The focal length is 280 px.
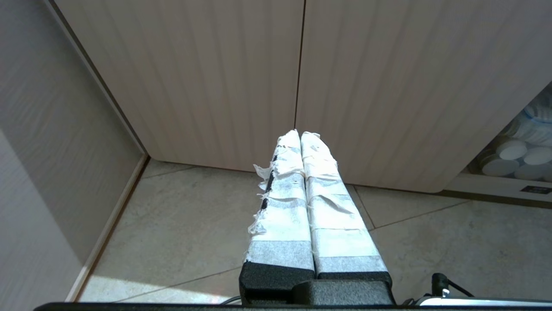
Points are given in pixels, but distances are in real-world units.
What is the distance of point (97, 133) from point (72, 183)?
0.131 meters

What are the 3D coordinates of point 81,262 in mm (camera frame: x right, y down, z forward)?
(-484, 251, 701)

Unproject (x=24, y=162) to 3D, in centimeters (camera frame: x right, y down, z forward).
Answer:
(-46.9, 0.1, 52.5)

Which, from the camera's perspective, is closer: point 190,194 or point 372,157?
point 372,157

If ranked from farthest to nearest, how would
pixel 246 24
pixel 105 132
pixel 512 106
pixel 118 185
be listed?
pixel 118 185 → pixel 105 132 → pixel 512 106 → pixel 246 24

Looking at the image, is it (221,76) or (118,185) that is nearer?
(221,76)

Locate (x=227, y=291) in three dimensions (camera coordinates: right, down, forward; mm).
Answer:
(-118, 323, 701)

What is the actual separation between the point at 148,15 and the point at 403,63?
0.442 m

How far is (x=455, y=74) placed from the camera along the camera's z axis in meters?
0.487

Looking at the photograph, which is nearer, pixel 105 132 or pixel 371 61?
pixel 371 61

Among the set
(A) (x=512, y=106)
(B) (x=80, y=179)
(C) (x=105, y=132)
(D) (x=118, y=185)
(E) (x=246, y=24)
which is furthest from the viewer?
(D) (x=118, y=185)

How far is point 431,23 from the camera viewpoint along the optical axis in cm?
42.2

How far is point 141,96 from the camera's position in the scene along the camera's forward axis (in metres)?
0.644

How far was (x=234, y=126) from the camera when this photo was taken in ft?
2.276

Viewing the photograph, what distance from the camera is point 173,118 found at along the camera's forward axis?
2.281 feet

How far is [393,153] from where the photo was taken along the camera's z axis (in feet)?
2.268

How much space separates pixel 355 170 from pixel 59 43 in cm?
73.4

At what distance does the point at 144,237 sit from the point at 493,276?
0.932 metres

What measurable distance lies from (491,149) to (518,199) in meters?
0.219

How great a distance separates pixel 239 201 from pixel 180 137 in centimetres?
25.3

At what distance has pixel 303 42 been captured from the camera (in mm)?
478

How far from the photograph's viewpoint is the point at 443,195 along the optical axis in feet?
2.830

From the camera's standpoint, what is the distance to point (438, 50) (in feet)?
1.496
